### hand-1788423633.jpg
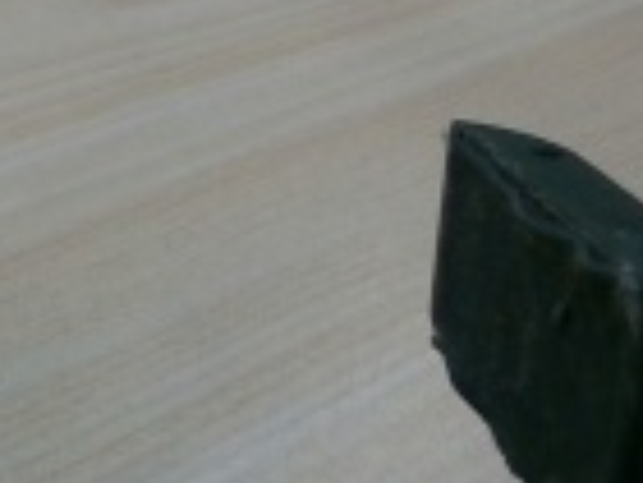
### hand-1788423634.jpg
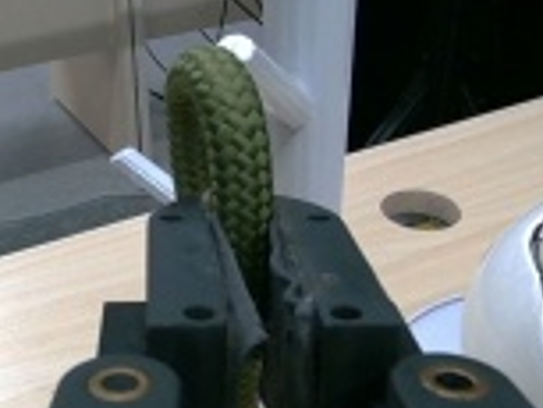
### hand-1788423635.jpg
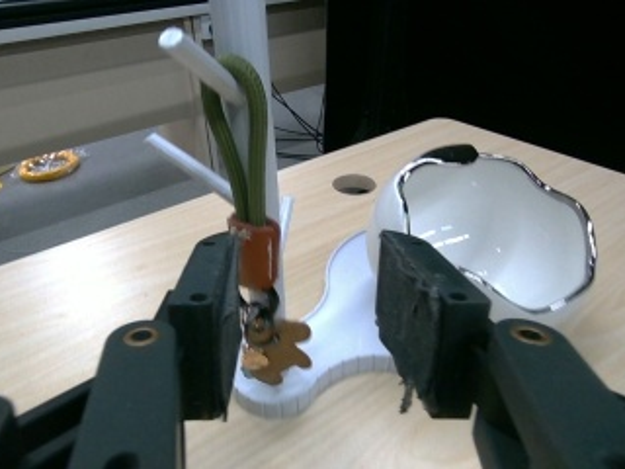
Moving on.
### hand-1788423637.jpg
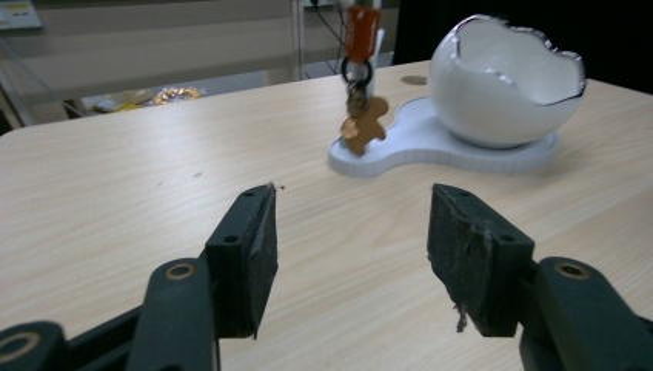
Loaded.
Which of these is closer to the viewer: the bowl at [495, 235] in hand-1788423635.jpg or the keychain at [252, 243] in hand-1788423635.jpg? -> The keychain.
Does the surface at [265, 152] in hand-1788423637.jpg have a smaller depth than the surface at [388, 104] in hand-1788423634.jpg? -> Yes.
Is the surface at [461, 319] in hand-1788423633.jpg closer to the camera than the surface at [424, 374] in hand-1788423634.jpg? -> No.
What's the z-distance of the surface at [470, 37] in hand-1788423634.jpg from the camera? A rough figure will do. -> Approx. 146 centimetres.
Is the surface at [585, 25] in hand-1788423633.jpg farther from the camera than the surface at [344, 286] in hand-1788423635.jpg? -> No.
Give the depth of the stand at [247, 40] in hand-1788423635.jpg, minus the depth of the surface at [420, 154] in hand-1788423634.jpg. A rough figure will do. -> -43 centimetres.
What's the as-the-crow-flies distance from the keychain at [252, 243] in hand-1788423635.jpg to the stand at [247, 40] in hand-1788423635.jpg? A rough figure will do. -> Approx. 8 centimetres.
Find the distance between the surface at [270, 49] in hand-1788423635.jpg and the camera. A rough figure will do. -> Approx. 171 centimetres.
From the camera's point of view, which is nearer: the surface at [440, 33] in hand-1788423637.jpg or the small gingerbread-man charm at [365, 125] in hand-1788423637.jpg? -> The small gingerbread-man charm at [365, 125] in hand-1788423637.jpg.
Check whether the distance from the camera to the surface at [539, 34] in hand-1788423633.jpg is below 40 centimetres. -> Yes.
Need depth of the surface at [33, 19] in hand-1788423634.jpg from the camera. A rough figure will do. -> Approx. 156 centimetres.
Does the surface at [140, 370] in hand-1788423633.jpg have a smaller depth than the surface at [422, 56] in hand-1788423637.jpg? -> Yes.
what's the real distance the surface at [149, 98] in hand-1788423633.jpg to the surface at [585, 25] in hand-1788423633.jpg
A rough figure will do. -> Approx. 11 centimetres.
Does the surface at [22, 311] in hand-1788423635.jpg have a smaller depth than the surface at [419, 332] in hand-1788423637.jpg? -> No.
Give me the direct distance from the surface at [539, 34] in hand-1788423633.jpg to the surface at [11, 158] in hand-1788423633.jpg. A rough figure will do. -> Approx. 13 centimetres.
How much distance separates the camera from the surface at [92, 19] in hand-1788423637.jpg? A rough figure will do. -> Approx. 123 centimetres.
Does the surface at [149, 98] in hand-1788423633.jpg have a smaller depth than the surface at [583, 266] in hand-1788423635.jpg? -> Yes.
